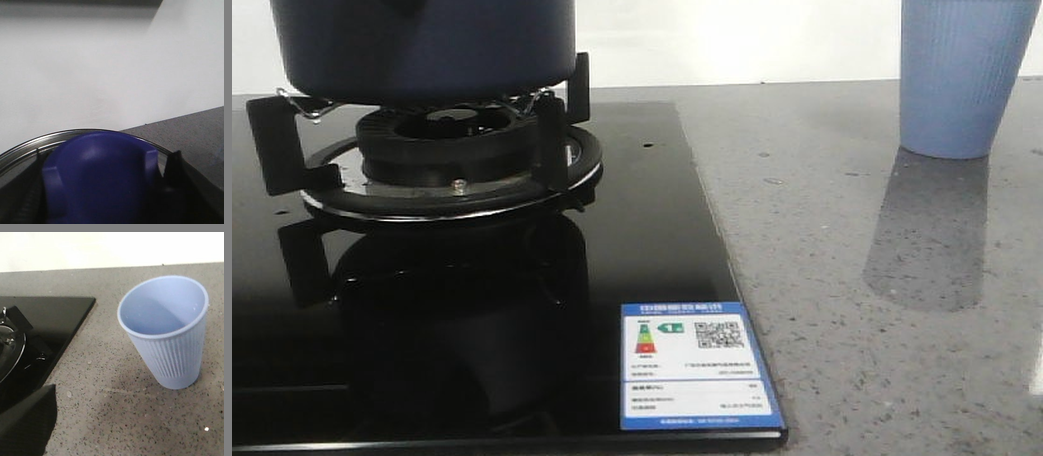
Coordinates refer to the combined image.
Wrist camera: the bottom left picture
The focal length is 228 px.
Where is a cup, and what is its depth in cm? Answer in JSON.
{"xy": [167, 334], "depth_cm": 17.9}
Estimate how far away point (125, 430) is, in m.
0.25
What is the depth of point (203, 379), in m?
0.27
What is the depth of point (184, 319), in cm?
24.3
